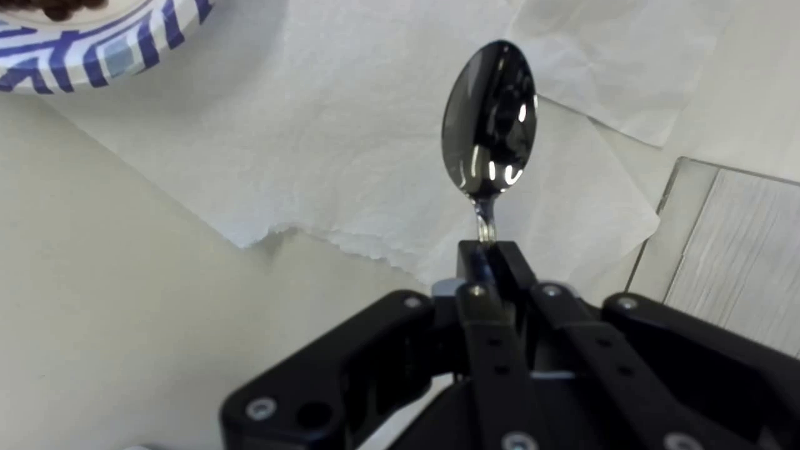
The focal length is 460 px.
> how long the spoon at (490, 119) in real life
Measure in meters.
It's about 0.056 m long.
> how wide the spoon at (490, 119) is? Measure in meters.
I'd estimate 0.033 m.
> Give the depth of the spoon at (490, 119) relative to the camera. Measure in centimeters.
Close to 15.9 cm.
